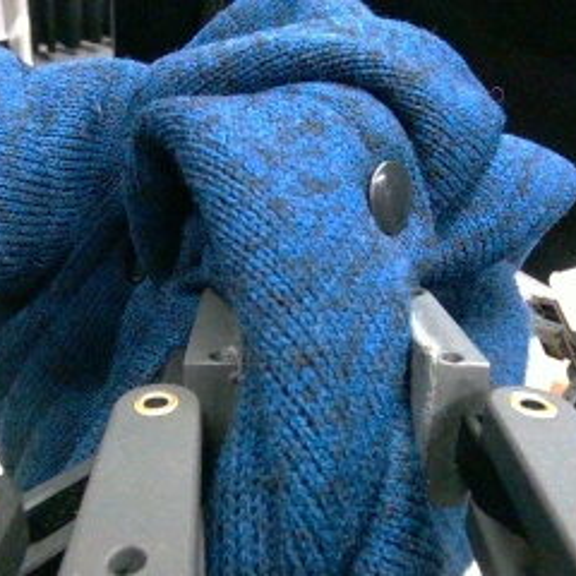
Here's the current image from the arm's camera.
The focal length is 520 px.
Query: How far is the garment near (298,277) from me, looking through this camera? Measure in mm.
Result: 74 mm
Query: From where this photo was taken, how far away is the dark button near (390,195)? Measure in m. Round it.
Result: 0.09 m
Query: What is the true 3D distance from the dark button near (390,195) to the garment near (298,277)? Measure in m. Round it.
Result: 0.02 m
